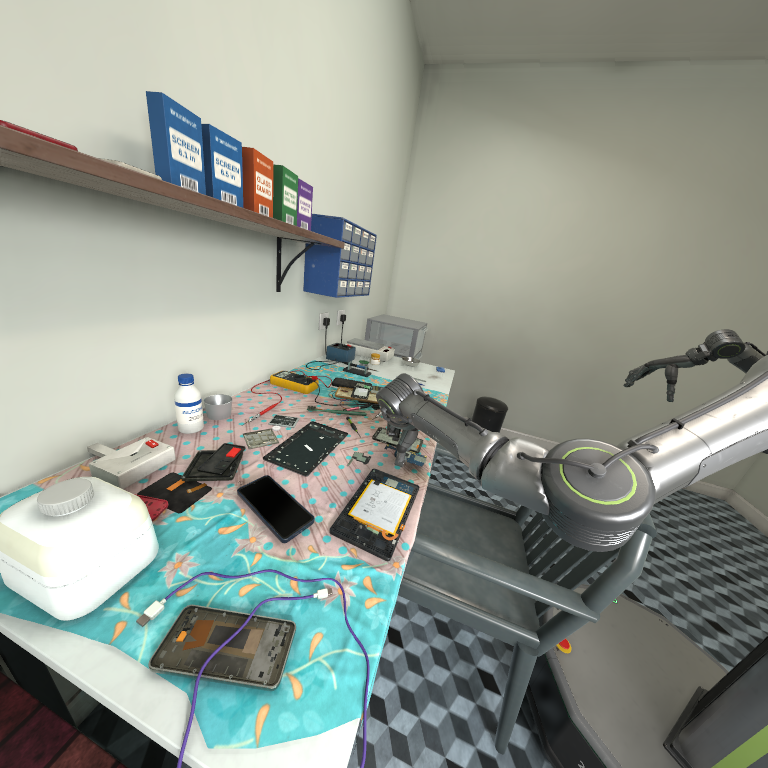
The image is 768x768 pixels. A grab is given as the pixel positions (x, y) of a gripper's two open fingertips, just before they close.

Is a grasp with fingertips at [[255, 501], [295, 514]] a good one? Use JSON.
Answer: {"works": false, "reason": "too_narrow"}

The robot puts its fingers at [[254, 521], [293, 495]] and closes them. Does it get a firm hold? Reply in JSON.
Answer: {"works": true}

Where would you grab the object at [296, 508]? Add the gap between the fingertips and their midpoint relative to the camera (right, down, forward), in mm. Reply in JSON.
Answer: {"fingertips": [[252, 520], [294, 495]], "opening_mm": 90, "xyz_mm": [-214, 242, 554]}

